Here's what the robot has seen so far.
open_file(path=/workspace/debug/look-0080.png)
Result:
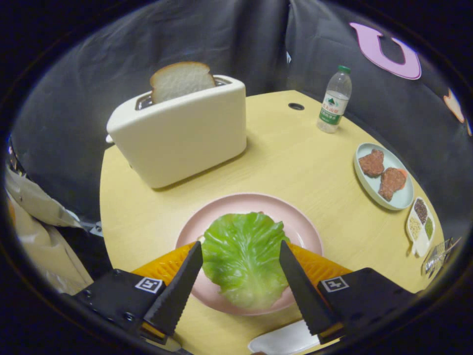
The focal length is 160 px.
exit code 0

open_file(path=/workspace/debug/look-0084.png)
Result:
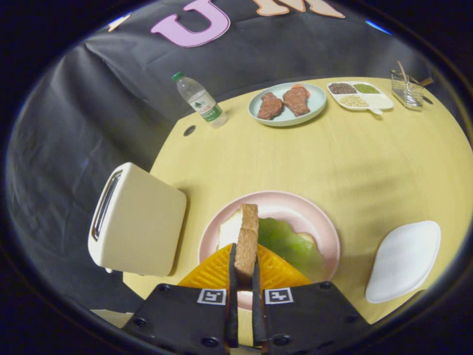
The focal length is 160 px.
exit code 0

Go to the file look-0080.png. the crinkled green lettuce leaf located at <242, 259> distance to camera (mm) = 140
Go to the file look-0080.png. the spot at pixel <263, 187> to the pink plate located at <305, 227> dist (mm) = 113
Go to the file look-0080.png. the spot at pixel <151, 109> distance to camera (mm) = 164
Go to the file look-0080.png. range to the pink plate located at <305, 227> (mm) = 204
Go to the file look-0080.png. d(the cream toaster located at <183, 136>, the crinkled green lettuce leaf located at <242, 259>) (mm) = 195
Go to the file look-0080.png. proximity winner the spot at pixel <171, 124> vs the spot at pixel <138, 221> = spot at pixel <171, 124>
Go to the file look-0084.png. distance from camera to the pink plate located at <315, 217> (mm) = 200
